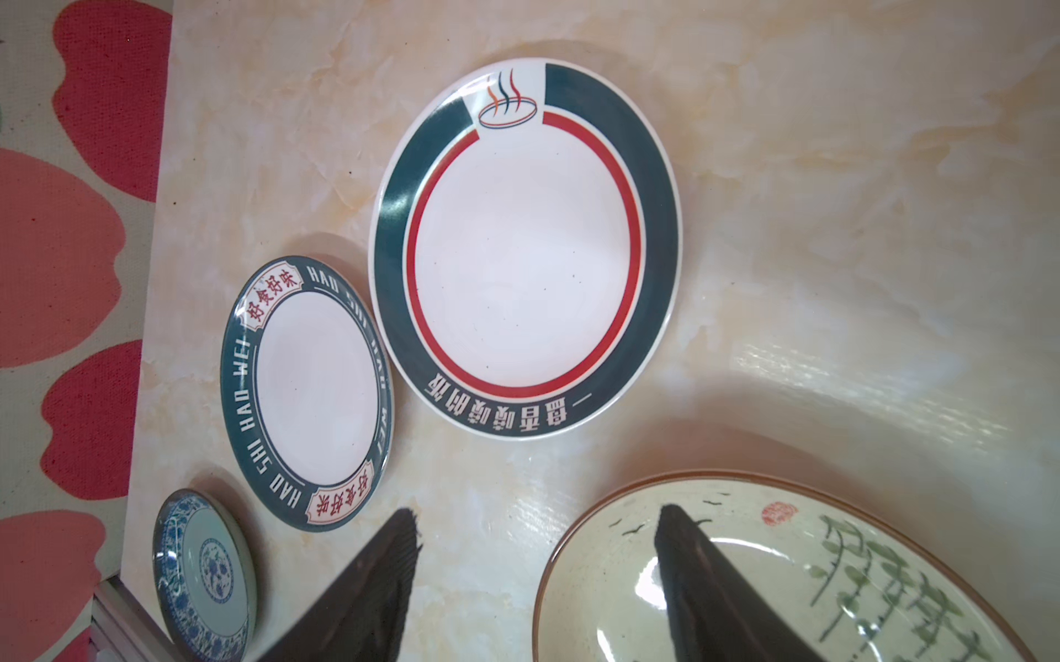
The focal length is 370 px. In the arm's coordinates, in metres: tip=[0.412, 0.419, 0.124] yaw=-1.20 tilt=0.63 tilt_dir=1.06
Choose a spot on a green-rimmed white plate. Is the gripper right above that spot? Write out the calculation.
Green-rimmed white plate: pixel (524, 256)
Where the gripper would land: (617, 422)
Offset right in the image ≈ -0.050 m
Offset up in the image ≈ 0.084 m
Image right, in the arm's axes = (cos(yaw), sin(yaw)) = (cos(-1.20), sin(-1.20)) = (0.362, -0.932)
Image up, in the arm's axes = (-sin(yaw), cos(yaw)) = (0.932, 0.362)
Move = offset right × image right + offset up × image up = -0.050 × (0.362, -0.932) + 0.084 × (0.932, 0.362) = (0.060, 0.077) m
New position = tip + move = (0.412, 0.419) + (0.060, 0.077) = (0.472, 0.496) m
Length of the move = √(0.060² + 0.077²) = 0.098 m
Lined up (within 0.02 m)? 0.098 ≥ 0.02, so no
